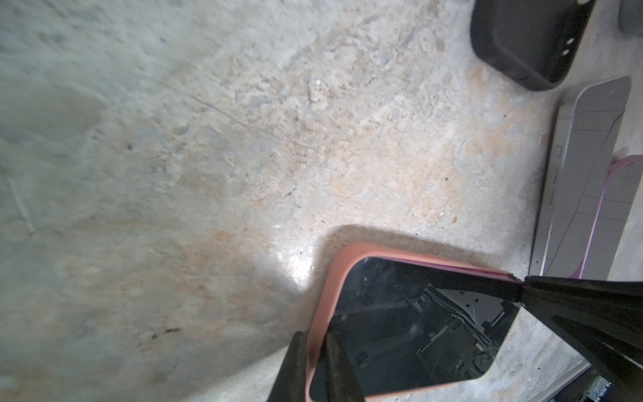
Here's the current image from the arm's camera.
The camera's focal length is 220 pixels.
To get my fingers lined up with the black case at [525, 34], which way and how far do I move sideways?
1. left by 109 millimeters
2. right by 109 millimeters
2
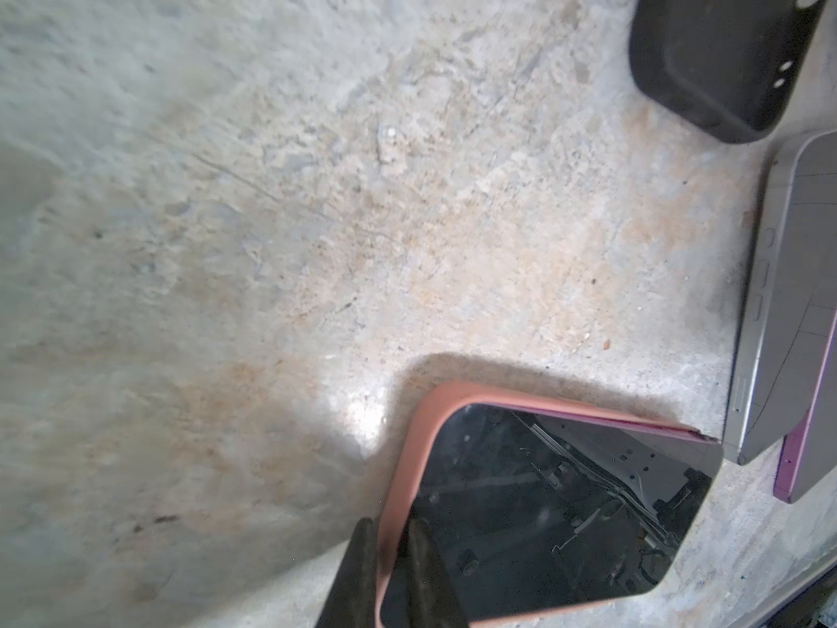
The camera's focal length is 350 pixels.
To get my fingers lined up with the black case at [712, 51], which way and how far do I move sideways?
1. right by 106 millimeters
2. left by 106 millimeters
1
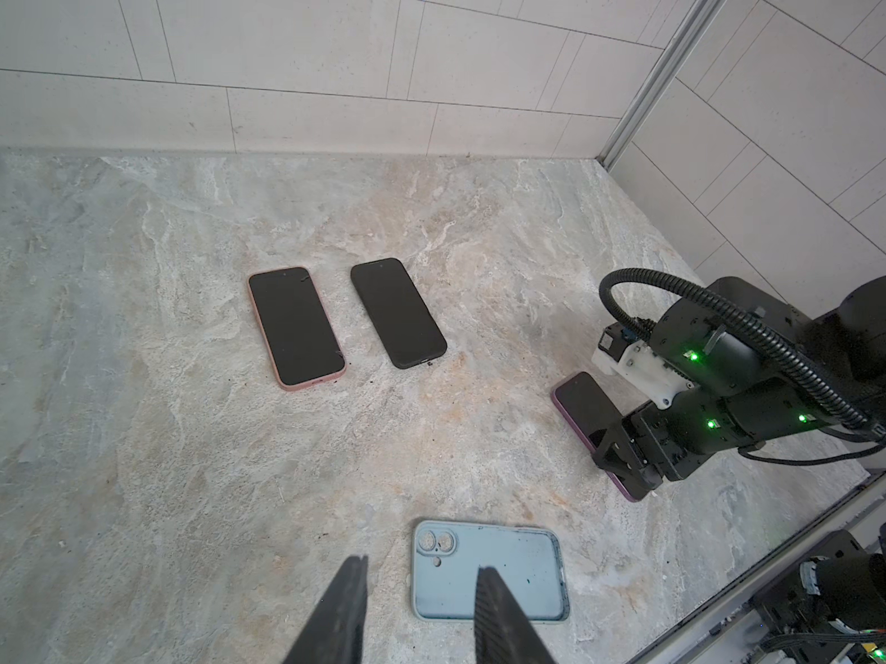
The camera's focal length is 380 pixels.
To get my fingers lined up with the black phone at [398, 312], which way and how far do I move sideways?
left by 20 millimeters
